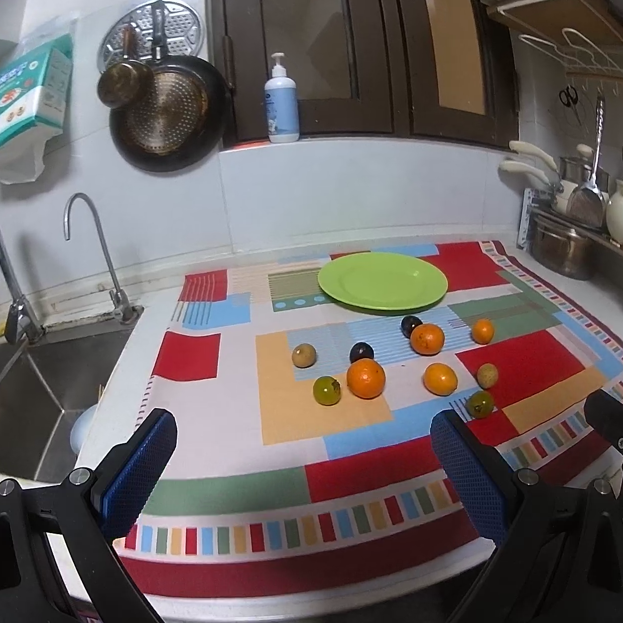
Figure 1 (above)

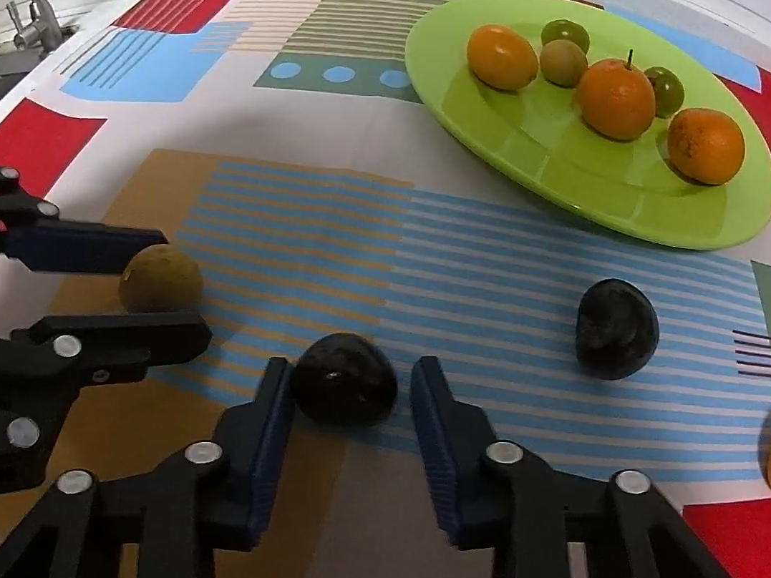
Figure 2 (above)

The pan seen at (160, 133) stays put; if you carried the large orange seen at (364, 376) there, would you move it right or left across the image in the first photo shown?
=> Left
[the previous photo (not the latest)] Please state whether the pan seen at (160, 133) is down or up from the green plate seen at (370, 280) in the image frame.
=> Up
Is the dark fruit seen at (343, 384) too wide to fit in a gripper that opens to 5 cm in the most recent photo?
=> No
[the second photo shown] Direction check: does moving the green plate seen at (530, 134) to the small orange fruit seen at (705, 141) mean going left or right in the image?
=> Right
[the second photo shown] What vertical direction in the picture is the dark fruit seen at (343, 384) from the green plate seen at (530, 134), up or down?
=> Down
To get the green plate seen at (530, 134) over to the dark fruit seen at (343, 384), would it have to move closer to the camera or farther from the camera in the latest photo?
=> Closer
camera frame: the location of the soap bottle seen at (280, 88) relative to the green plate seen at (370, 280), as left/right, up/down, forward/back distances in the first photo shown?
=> 15.4 cm to the left, 34.3 cm up, 8.6 cm back
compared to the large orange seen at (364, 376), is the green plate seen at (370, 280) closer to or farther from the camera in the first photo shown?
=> Farther
